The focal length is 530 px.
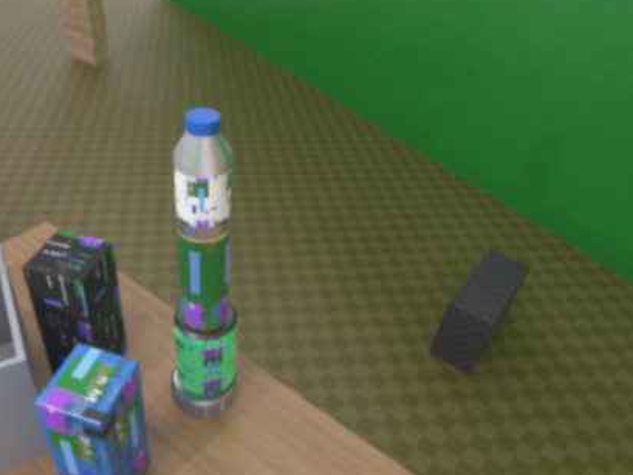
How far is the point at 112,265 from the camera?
0.62 m

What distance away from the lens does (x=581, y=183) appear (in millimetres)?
2239

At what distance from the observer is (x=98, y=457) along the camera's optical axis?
18.61 inches

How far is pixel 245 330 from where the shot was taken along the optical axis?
5.641 feet

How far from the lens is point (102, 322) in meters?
0.62

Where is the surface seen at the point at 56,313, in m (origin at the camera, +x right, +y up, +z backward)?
(-0.308, -0.090, -0.590)

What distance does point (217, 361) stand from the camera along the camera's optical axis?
61.0 cm

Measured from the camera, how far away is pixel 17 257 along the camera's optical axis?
0.84 m

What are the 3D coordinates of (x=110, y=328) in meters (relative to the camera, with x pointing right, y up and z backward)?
(-0.266, -0.118, -0.652)

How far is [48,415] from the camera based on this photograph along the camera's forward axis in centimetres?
44.8

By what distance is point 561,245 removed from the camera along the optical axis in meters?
2.34

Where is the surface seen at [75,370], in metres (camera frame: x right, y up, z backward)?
(-0.228, -0.126, -0.473)
